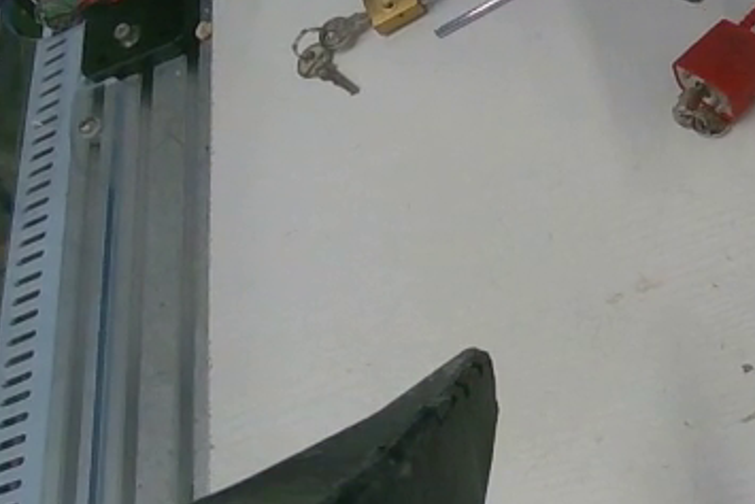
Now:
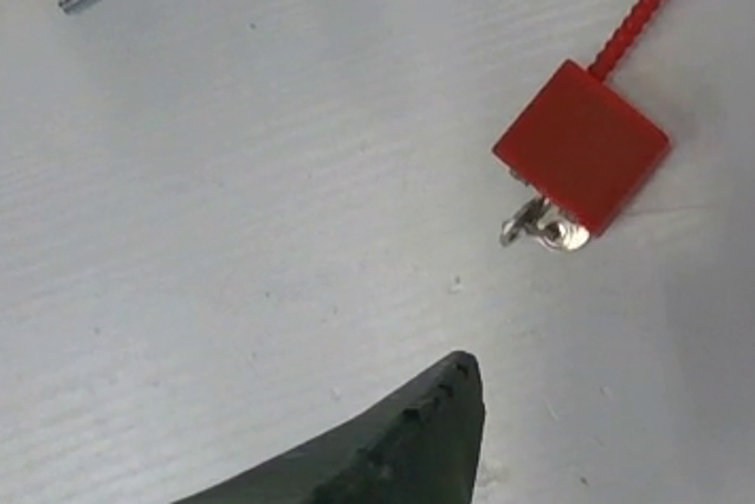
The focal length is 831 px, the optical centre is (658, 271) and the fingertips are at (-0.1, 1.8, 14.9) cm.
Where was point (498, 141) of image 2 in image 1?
[677, 59]
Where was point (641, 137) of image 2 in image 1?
out of view
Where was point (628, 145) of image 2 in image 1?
out of view
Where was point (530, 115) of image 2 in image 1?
[698, 46]
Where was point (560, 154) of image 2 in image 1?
[715, 63]
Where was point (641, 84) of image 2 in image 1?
out of view
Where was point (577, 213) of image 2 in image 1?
[725, 93]
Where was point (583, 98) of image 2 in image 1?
[732, 36]
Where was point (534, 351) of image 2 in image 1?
[687, 199]
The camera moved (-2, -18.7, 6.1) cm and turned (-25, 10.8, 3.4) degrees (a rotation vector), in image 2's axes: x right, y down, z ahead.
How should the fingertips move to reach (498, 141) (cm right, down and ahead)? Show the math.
Same point in image 1: (677, 59)
Lens distortion: small
With the camera's turn undone = (677, 59) rotated by (25, -10.8, -3.4) degrees = (472, -415)
Shift in y = -415 - 141 = -556 px
Pixels from centre = -415 - 271 = -686 px
Depth = (focal length × move down - pixels from centre × move ahead) / shift = (831 × (-18.7) - (-686) × 6.1) / (-556) = (-15539.7 - (-4184.6)) / (-556) = -11355.1 / (-556) = 20.4 cm
Right of the camera = (x - centre x) × depth / focal length = (498 - 658) × 20.4 / 831 = -3.9 cm
Down from the camera = (y - centre y) × depth / focal length = (141 - 271) × 20.4 / 831 = -3.2 cm
Offset = (right, down, depth) - fingertips = (-3.9, -3.2, 20.4) - (-0.1, 1.8, 14.9) = (-3.8, -5.0, 5.5) cm
Would closing now pinch that exact spot? no
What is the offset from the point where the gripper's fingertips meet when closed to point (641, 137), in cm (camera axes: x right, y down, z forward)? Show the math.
Same point in image 1: out of view, so can't triangulate
Depth ≈ 20.1 cm
Right of the camera = (x - centre x) × depth / focal length = (641 - 658) × 20.1 / 831 = -0.4 cm
Down from the camera = (y - centre y) × depth / focal length = (137 - 271) × 20.1 / 831 = -3.2 cm
Offset = (right, down, depth) - fingertips = (-0.4, -3.2, 20.1) - (-0.1, 1.8, 14.9) = (-0.3, -5.0, 5.2) cm
Would closing now pinch that exact spot? no
